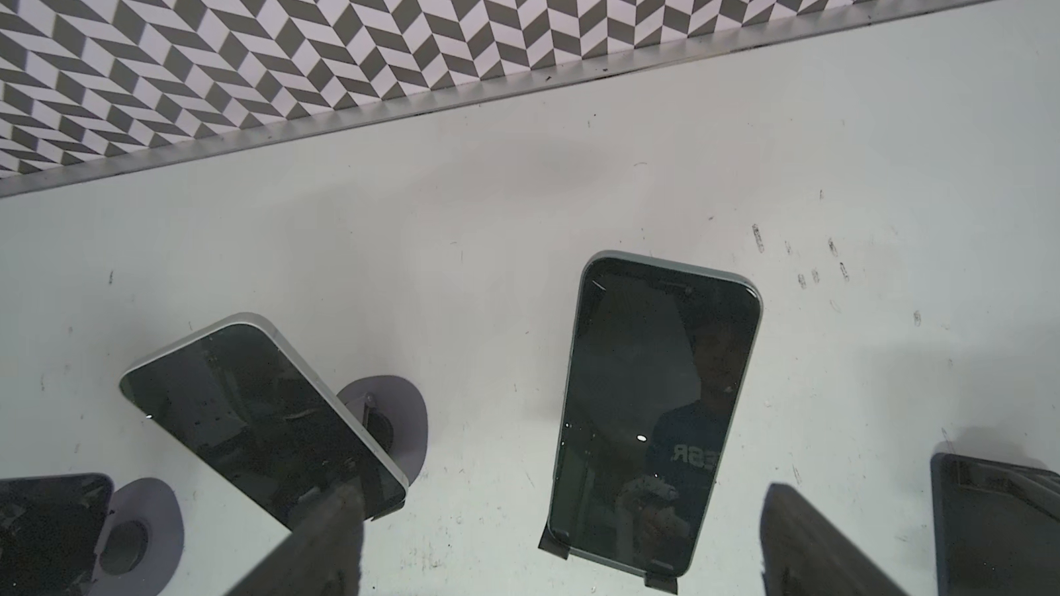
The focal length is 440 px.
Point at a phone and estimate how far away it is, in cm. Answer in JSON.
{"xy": [666, 320], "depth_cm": 18.2}
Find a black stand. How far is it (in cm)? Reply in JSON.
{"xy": [1010, 513], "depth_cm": 25.9}
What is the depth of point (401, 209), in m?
0.39
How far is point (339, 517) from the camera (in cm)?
8.2
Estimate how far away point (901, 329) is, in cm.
30.8
